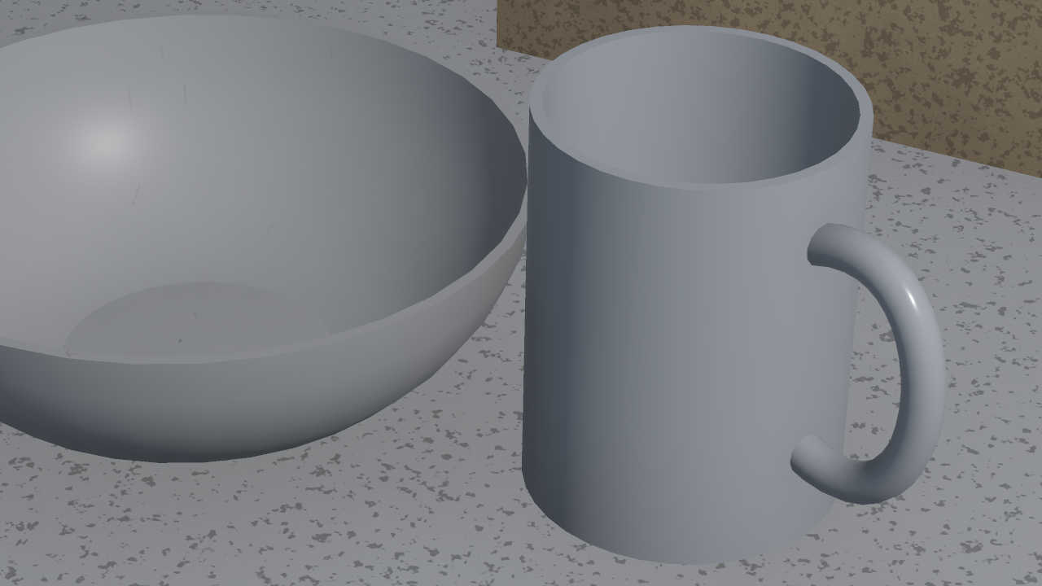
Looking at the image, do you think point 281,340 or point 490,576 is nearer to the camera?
point 490,576

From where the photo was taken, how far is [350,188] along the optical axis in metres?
0.791

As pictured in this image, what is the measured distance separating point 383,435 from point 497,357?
0.148 feet

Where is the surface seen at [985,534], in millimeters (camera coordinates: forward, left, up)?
(701, -110, -57)

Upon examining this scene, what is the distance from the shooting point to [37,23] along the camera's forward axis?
915 mm

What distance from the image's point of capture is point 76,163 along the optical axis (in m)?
0.791

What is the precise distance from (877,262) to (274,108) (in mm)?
220

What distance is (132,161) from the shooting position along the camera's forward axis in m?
0.797

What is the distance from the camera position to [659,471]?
67.6 cm

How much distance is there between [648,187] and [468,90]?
138 millimetres

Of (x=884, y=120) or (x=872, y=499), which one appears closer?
(x=872, y=499)

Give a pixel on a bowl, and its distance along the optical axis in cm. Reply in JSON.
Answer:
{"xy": [240, 229], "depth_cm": 79.4}

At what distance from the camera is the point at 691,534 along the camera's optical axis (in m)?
0.684

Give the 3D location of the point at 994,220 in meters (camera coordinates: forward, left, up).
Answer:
(0.824, -0.132, 0.020)

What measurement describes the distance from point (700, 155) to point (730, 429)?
0.079 m

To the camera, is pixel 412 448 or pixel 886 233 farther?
pixel 886 233

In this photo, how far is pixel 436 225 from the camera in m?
0.771

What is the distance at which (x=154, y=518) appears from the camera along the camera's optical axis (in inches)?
27.58
